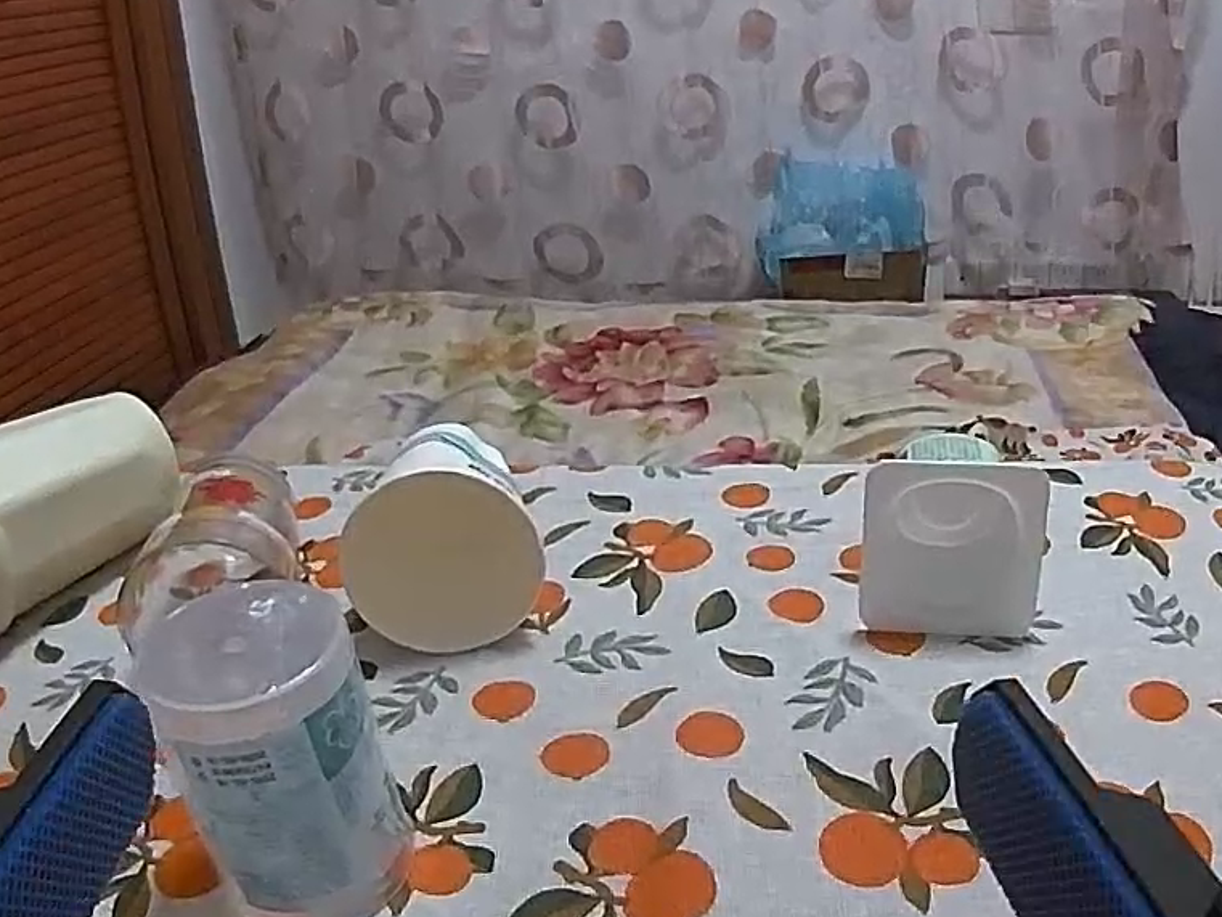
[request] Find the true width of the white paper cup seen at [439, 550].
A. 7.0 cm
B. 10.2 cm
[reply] A.
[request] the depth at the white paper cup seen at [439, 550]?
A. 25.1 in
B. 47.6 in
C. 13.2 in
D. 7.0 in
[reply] C.
